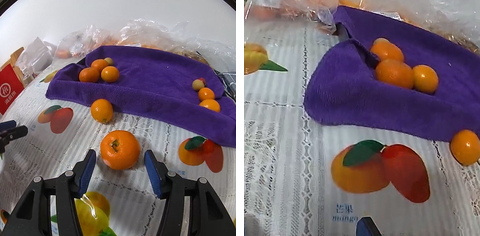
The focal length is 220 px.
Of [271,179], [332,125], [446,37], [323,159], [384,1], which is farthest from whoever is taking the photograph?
[446,37]

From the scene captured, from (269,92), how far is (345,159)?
9.0 centimetres

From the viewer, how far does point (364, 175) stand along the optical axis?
154 millimetres

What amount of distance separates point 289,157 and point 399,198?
0.083m

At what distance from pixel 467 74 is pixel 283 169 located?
367mm

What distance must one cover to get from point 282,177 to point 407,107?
0.376 feet

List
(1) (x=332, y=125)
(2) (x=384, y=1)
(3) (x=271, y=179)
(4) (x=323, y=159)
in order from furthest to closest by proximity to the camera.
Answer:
(2) (x=384, y=1) > (1) (x=332, y=125) > (4) (x=323, y=159) > (3) (x=271, y=179)

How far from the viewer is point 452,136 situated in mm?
208

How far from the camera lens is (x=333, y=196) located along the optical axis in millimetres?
134

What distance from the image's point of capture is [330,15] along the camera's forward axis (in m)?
0.284

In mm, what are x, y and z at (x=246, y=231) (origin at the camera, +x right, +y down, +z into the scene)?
(-62, 63, 98)

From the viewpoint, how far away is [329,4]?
306mm

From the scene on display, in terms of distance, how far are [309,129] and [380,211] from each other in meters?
0.080

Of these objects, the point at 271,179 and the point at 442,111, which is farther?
the point at 442,111

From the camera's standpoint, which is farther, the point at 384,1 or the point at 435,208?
the point at 384,1

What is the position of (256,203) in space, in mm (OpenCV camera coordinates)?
(-61, 50, 112)

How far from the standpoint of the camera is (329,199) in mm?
132

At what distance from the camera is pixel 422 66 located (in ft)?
0.796

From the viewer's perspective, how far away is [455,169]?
19.4cm

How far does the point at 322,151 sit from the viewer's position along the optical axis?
0.156 meters

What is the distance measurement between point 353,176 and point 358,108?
2.18 inches

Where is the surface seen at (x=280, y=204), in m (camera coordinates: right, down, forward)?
(-0.047, 0.051, 0.118)

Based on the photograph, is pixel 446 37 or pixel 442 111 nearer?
pixel 442 111
